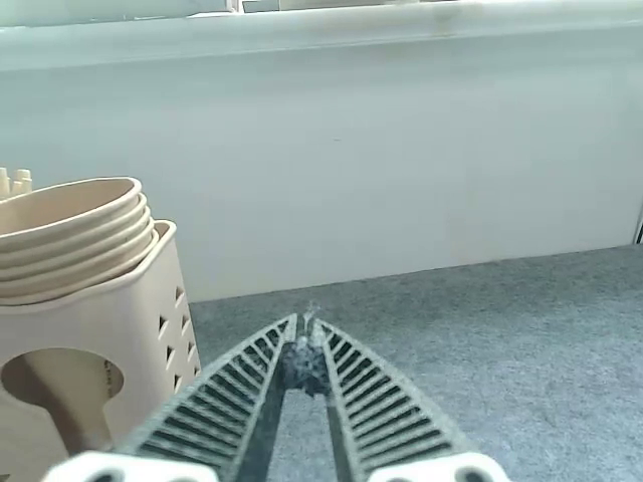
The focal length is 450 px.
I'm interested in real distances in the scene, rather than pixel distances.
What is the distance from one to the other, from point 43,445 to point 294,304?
281 mm

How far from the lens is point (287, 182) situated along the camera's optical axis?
450mm

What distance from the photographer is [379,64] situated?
416 mm

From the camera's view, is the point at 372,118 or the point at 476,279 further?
the point at 476,279

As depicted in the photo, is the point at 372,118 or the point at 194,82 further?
the point at 372,118

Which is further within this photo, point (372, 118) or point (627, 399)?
point (372, 118)

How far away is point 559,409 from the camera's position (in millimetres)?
305

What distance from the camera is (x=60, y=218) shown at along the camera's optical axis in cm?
22.0

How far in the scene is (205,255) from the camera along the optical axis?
468 mm

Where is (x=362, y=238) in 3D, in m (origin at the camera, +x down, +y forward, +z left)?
(-0.003, 0.486, -0.030)

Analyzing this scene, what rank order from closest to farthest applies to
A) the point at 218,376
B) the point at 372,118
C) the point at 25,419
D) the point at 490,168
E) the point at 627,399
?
the point at 218,376 < the point at 25,419 < the point at 627,399 < the point at 372,118 < the point at 490,168

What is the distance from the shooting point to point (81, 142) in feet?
1.347

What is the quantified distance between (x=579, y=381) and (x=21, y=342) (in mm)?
341

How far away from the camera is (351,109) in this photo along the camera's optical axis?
0.430m

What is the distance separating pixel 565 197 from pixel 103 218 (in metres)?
0.475

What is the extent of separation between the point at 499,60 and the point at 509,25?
3.1cm

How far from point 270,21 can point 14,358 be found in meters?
0.309

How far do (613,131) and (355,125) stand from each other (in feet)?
0.904

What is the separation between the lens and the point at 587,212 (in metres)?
0.511

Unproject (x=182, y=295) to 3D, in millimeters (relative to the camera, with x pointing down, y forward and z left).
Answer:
(28, 231, 77)

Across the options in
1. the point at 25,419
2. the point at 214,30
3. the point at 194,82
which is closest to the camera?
the point at 25,419

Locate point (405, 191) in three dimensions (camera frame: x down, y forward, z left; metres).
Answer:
(-0.052, 0.472, -0.075)

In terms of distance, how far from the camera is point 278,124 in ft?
1.398
